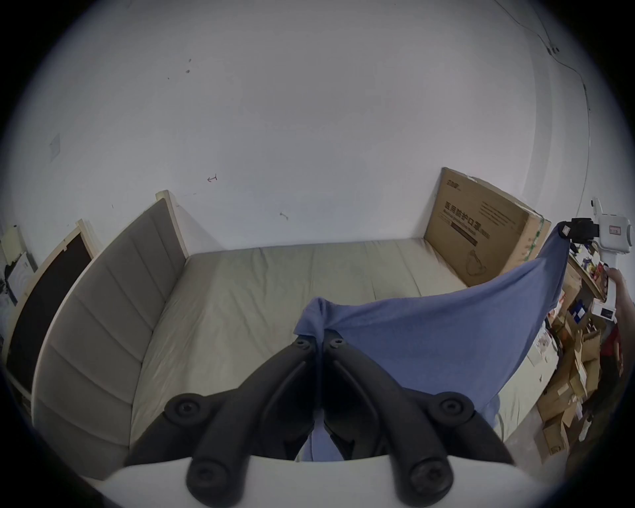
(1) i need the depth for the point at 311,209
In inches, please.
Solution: It's 36.7 in away.
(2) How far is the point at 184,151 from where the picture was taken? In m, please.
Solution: It's about 0.628 m away.
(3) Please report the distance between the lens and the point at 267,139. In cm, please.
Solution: The point at 267,139 sits about 69.7 cm away.
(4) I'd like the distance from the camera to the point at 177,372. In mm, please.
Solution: Its depth is about 411 mm.
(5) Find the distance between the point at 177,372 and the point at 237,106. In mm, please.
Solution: That's roughly 1017 mm.
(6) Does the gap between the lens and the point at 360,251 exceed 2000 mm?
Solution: No.
